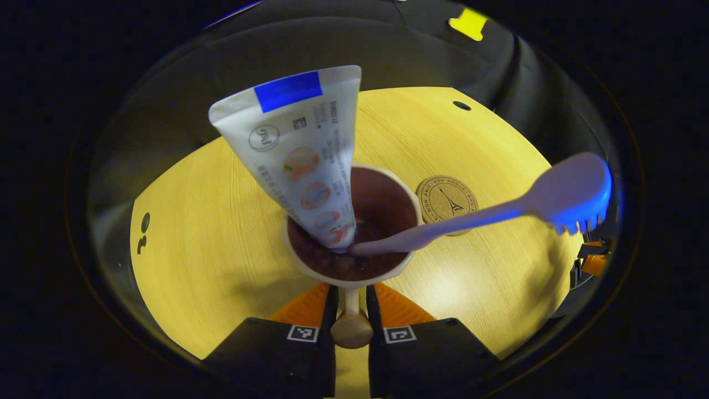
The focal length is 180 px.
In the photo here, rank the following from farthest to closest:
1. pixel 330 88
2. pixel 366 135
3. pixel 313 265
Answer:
pixel 366 135 → pixel 313 265 → pixel 330 88

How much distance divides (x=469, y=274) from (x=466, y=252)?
0.03 m

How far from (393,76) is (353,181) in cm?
39.0

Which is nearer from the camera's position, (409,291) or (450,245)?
(409,291)

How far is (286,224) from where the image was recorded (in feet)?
0.28

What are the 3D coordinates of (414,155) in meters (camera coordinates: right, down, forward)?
(0.086, -0.079, 0.236)

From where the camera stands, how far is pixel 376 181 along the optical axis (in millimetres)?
111

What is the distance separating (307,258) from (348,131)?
0.07m

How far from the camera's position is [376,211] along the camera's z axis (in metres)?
0.14

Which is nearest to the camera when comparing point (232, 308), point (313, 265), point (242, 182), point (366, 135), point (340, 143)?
point (340, 143)

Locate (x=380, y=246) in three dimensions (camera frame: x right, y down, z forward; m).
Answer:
(0.016, 0.028, 0.101)

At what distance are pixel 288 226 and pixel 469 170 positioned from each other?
264 millimetres

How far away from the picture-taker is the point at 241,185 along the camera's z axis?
21.0cm

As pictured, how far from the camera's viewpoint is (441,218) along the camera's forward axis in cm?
19.1

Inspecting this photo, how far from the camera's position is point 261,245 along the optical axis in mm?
174

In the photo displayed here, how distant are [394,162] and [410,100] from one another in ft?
0.75

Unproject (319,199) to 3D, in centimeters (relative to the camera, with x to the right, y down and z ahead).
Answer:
(-1.6, -0.3, 8.0)

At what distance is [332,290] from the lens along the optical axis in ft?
0.38

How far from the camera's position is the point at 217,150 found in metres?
0.25

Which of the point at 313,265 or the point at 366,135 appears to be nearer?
the point at 313,265

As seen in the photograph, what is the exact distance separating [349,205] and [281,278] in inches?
4.95

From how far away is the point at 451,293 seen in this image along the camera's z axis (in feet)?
0.49

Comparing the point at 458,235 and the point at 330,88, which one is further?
the point at 458,235
